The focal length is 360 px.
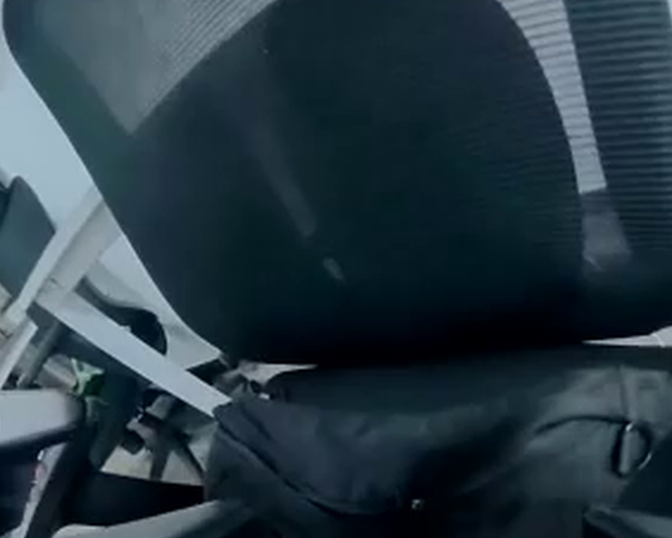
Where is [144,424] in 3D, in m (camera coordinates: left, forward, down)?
(0.779, 1.295, 0.576)

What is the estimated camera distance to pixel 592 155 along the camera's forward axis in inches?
5.64

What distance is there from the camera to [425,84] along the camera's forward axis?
0.166m

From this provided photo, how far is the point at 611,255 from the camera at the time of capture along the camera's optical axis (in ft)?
0.528

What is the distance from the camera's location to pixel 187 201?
27.6 cm

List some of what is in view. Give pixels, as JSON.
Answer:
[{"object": "black bag", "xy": [446, 522]}]

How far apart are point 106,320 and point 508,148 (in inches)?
36.27

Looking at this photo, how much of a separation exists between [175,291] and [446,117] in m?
0.288

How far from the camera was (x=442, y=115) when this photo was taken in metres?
0.169

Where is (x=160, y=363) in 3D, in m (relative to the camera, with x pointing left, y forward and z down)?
(0.460, 0.897, 0.227)

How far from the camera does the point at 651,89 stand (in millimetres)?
117

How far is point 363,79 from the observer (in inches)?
7.01

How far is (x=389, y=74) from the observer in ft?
0.563
